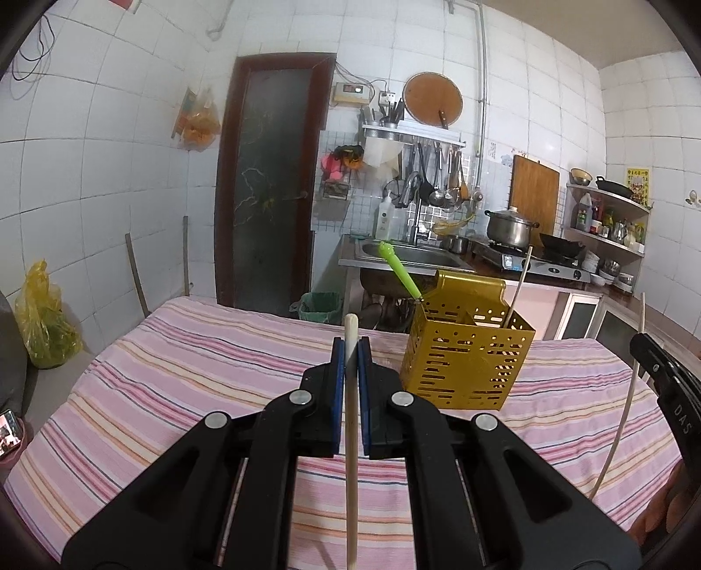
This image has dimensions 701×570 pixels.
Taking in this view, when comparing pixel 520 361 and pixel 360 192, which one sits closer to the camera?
pixel 520 361

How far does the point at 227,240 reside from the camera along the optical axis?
62.58 inches

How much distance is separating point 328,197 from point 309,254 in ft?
1.179

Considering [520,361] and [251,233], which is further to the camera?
[251,233]

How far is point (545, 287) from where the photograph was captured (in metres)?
1.038

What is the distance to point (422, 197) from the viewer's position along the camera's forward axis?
4.543 ft

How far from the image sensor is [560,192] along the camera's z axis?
144.7 centimetres

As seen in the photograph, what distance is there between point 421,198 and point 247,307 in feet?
4.262

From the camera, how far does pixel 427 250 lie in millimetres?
1412

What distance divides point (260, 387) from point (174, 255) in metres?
1.562

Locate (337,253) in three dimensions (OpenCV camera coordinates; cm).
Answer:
(-7.7, -15.1, 159.1)

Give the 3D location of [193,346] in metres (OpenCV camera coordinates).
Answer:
(-0.243, 0.104, 0.361)

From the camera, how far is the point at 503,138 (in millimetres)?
1358

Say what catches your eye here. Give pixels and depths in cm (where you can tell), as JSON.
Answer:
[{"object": "yellow bag", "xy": [42, 325]}, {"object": "dark door", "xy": [263, 184], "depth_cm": 149.7}, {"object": "green-handled utensil", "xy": [401, 274], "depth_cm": 31.9}, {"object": "pale wooden chopstick", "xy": [352, 461]}, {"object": "yellow slotted utensil holder", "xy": [469, 355], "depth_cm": 29.2}, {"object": "table", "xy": [175, 373], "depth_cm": 29.6}]

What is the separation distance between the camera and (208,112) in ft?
3.972

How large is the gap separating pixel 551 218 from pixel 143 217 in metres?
2.544

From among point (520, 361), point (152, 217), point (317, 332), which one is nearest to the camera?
point (520, 361)

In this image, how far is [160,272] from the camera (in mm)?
1327
